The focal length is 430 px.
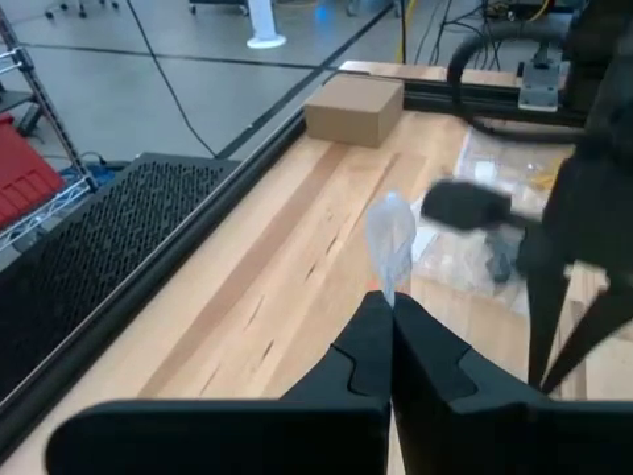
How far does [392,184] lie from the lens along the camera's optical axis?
49.6cm

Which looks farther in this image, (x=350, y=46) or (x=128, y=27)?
(x=128, y=27)

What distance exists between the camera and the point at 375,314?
0.294 ft

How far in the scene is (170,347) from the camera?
0.354 m

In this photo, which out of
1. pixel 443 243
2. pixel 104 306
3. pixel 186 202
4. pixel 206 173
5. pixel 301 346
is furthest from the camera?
pixel 206 173

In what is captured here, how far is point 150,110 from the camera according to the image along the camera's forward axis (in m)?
2.683

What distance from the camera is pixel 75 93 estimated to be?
118.36 inches

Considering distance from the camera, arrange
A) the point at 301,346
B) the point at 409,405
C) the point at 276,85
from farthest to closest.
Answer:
1. the point at 276,85
2. the point at 301,346
3. the point at 409,405

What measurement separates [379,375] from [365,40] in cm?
362.8

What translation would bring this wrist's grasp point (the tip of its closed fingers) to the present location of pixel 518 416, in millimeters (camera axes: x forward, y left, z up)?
(-69, -1, 3)

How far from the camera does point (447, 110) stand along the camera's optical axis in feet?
2.012

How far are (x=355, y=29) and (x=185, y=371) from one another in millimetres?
3728

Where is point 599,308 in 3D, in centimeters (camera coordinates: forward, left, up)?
(19.9, -14.0, -3.5)

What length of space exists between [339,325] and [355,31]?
3648 millimetres

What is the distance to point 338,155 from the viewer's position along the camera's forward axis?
558 millimetres

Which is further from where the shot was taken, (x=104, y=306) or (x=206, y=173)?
(x=206, y=173)

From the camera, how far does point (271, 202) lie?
1.616ft

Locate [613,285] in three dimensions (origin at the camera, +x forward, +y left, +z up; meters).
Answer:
(0.193, -0.143, -0.023)

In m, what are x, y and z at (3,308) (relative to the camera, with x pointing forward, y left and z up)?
(0.621, 0.432, -0.098)

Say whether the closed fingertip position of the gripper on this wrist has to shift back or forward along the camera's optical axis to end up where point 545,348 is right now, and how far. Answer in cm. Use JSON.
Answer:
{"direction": "forward", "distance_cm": 10.8}

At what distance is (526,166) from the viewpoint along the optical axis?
0.493 metres

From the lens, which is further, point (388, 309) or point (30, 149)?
point (30, 149)

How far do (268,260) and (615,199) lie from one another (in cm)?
30.0

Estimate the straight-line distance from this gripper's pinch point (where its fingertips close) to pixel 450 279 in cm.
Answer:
28.6

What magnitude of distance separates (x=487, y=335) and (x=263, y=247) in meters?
0.227

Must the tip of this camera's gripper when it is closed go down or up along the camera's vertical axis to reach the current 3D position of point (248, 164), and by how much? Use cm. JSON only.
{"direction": "up", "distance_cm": 10.9}

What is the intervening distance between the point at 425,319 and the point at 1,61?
1.186 metres
